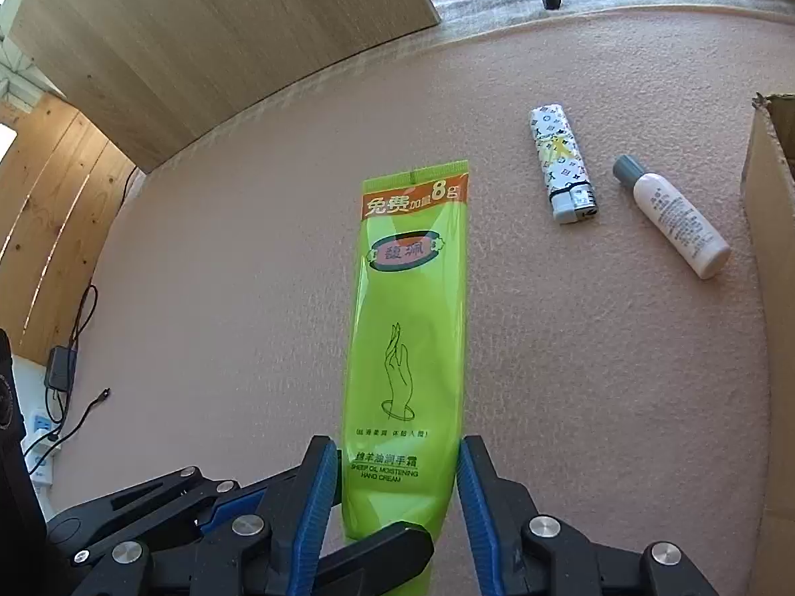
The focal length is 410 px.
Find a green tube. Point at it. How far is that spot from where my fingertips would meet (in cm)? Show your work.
Where the fingertips would meet: at (397, 455), depth ≈ 12.9 cm
Green tube: at (409, 316), depth ≈ 12.8 cm
Ahead = object depth − fingertip depth = 12.8 − 12.9 = -0.1 cm
Right of the fingertips ≈ 0.4 cm
Down from the fingertips ≈ -4.4 cm
Total distance = √(ahead² + right² + down²) = √((-0.1)² + 0.4² + (-4.4)²) = 4.4 cm
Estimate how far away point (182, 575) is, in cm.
6.6
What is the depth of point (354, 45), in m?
0.346
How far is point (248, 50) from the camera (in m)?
0.362
